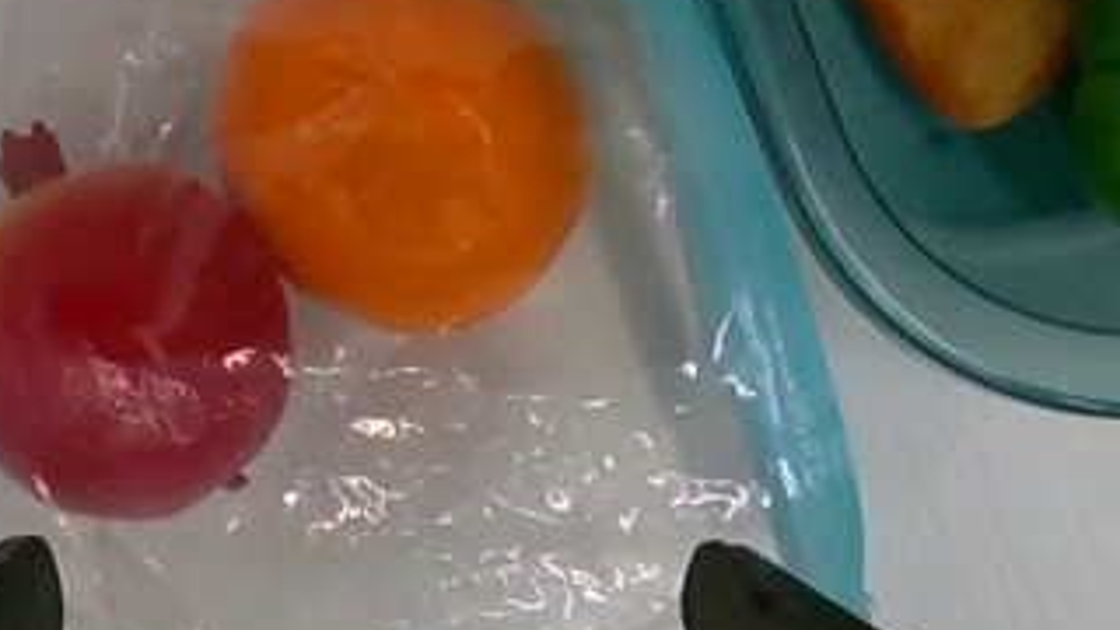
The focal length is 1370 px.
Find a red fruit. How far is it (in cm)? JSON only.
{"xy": [110, 316], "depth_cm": 26.6}
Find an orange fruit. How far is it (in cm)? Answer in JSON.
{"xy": [400, 106], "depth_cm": 27.6}
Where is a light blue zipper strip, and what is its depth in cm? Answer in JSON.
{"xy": [750, 274], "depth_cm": 25.4}
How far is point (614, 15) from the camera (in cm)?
33.0
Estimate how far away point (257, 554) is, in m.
0.345
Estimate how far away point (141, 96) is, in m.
0.334
